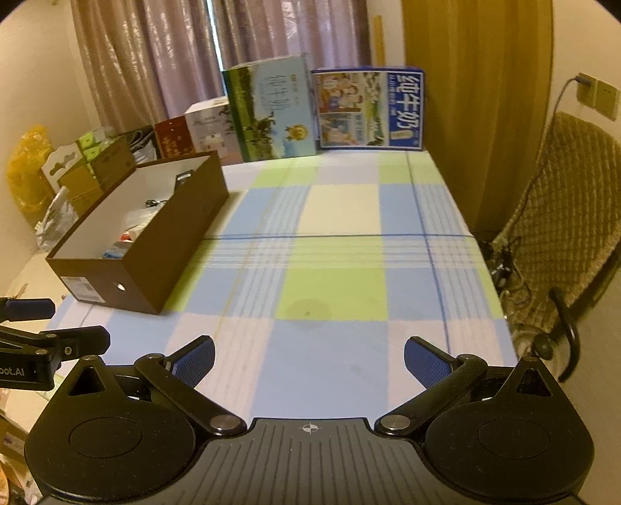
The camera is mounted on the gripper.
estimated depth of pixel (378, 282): 41 cm.
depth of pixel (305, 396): 30 cm.
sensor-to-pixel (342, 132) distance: 71 cm.
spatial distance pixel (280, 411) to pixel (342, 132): 67 cm.
